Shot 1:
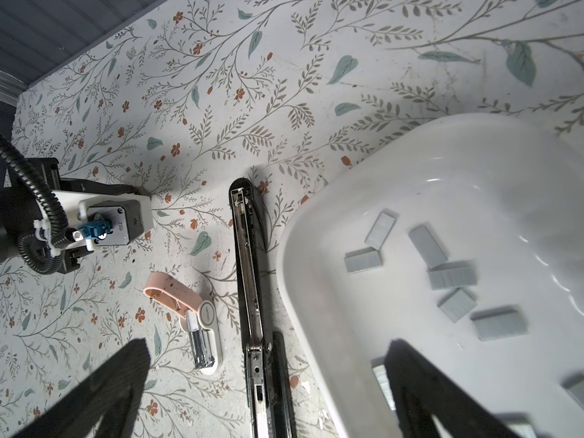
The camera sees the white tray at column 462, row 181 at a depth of 19.0 cm.
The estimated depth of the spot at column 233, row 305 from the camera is 25.1 cm.
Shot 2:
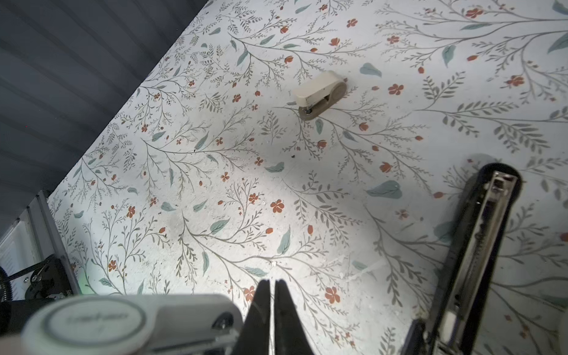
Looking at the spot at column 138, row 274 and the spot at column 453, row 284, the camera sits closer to the spot at column 453, row 284.
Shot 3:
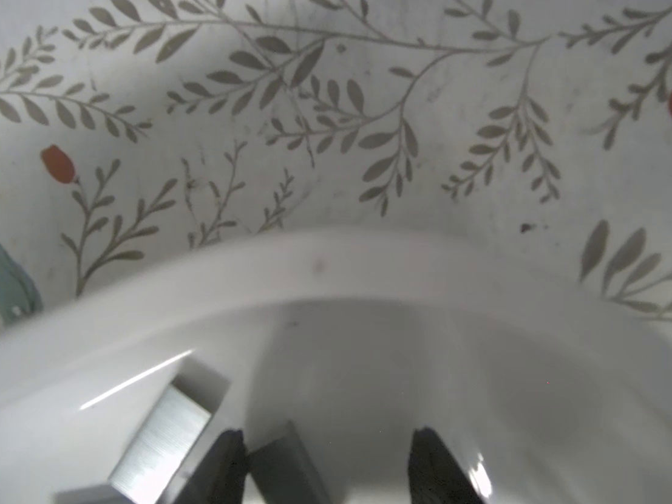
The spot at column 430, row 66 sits 9.7 cm from the camera.
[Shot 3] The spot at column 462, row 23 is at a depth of 9.6 cm.
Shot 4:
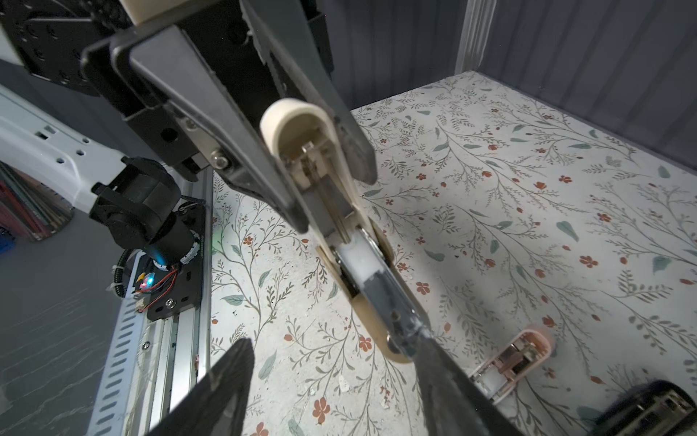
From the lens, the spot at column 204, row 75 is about 7.9 cm away.
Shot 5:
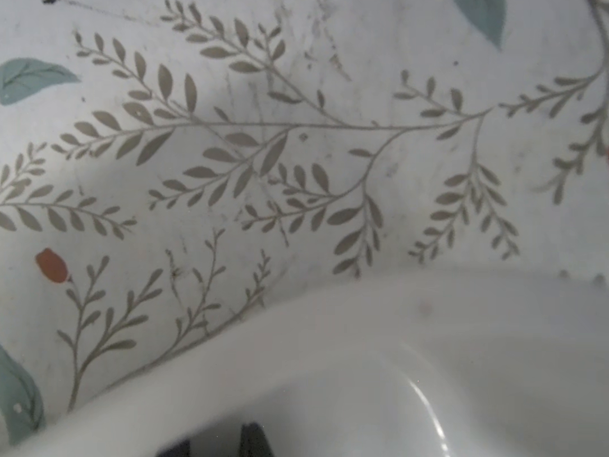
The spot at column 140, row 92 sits 9.5 cm from the camera.
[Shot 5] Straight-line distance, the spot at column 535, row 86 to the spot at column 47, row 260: 13.9 cm.
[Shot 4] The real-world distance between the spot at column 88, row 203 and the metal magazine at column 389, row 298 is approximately 35.3 cm.
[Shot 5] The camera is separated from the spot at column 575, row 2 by 12.3 cm.
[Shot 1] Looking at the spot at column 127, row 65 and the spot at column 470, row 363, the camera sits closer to the spot at column 470, row 363.
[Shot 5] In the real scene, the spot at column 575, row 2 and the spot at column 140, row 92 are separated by 12.0 cm, point to point.
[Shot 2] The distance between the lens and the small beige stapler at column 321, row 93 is 25.7 cm.
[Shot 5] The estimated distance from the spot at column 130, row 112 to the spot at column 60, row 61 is 2.3 cm.
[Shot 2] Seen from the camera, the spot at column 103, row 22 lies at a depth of 40.2 cm.
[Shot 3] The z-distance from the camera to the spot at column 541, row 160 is 10.0 cm.
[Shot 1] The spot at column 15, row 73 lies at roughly 50.2 cm from the camera.
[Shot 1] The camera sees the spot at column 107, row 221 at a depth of 18.1 cm.
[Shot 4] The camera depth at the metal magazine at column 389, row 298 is 9.8 cm.
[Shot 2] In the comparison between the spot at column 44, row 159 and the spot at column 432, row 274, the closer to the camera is the spot at column 432, row 274.
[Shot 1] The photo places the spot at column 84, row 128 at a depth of 38.8 cm.
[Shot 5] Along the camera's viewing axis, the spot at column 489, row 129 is 11.6 cm out.
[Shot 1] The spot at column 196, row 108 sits 30.2 cm from the camera.
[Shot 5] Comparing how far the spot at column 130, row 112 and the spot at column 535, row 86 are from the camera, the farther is the spot at column 535, row 86.
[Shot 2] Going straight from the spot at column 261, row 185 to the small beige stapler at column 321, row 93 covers 13.3 cm.
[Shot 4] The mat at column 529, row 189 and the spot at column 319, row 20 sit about 40.6 cm from each other.
